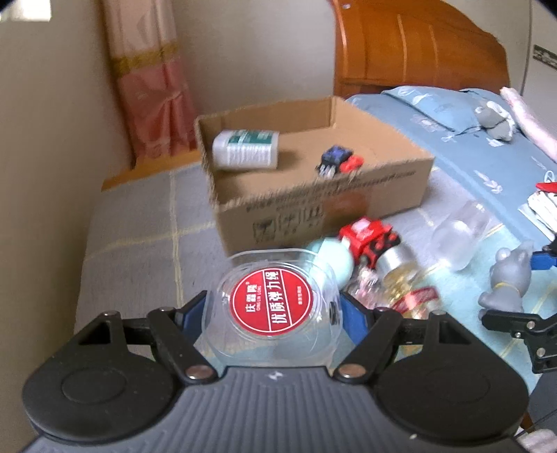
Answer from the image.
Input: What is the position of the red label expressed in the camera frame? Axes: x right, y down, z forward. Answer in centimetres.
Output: -0.2, 3.2, 11.6
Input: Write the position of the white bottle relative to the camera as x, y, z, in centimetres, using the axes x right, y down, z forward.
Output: -3.7, -10.5, 31.3
